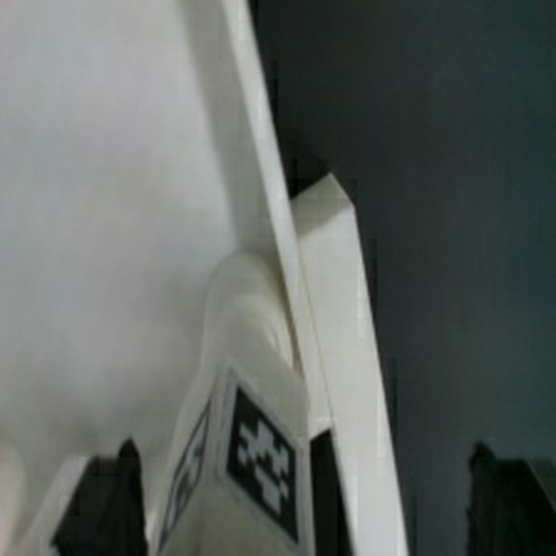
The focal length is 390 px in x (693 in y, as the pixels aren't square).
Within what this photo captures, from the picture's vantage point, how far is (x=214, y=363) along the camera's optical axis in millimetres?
106

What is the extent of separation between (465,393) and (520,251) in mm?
45

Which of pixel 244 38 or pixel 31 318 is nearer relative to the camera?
pixel 244 38

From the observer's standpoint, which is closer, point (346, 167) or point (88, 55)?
point (88, 55)

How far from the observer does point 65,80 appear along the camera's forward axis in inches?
5.38

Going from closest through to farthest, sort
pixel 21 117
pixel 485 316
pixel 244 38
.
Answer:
1. pixel 244 38
2. pixel 21 117
3. pixel 485 316

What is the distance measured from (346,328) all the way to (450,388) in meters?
0.079

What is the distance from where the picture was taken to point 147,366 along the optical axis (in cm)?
16.2

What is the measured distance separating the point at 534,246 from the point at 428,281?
0.052 m

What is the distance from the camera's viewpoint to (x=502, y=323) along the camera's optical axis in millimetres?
187

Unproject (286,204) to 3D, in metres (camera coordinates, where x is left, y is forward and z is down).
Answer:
(-0.002, 0.129, -0.013)

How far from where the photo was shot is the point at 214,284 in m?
0.157

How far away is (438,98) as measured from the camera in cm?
16.1

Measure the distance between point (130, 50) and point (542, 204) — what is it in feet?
0.582

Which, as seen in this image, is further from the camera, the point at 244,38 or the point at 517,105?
the point at 517,105

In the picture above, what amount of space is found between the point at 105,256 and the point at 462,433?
0.562 feet

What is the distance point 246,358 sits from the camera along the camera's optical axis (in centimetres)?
11.4

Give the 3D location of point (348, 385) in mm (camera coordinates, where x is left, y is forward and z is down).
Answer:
(-25, 145, 23)

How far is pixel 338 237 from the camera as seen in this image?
13.3 cm

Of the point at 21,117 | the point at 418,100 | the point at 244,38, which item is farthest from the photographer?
the point at 418,100

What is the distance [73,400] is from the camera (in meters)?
0.160

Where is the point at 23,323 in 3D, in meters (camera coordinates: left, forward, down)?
(0.099, 0.151, 0.011)
